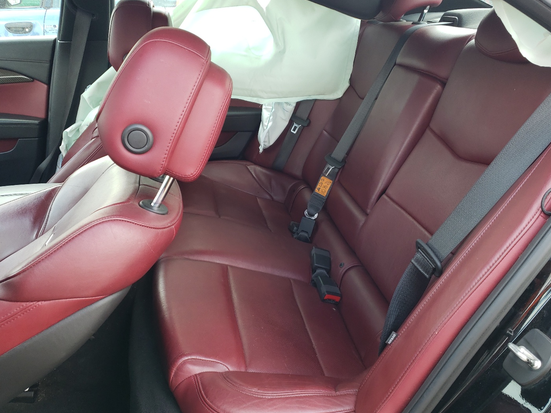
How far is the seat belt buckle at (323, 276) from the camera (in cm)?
116.5
